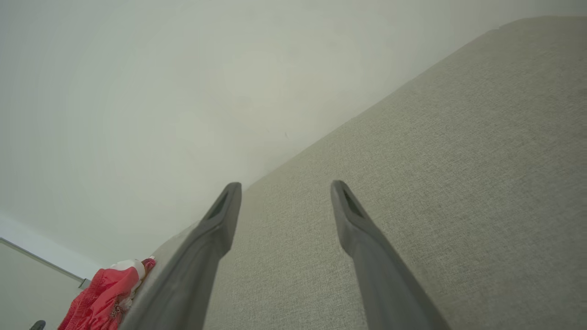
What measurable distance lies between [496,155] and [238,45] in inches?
20.84

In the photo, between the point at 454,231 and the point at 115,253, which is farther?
the point at 115,253

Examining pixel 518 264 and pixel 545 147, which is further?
pixel 545 147

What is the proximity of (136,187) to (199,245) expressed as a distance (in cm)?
85.9

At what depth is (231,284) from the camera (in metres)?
0.30

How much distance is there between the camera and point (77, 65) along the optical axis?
1.797 feet

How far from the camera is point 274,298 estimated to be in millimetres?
243

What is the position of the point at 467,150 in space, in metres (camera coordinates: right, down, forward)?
(0.169, -0.031, 0.214)

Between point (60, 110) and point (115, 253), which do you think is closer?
point (60, 110)

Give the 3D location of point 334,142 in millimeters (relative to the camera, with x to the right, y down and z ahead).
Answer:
(71, -72, 401)

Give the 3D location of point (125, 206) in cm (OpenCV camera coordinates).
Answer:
(-62.8, 9.0, 81.9)

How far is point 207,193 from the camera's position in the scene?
764 millimetres

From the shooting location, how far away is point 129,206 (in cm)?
82.0

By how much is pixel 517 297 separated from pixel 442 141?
160 millimetres

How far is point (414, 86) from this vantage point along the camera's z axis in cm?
36.4

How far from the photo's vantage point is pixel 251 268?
0.29 m

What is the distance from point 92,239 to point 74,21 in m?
0.85

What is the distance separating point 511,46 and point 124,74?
2.561 ft

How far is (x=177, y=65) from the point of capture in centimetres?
53.9

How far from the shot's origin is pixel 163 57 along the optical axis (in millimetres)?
530

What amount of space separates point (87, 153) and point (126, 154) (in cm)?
14.0

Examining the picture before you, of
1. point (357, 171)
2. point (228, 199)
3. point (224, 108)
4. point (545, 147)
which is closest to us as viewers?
point (228, 199)

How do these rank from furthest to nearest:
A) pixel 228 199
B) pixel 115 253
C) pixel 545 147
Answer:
pixel 115 253
pixel 545 147
pixel 228 199
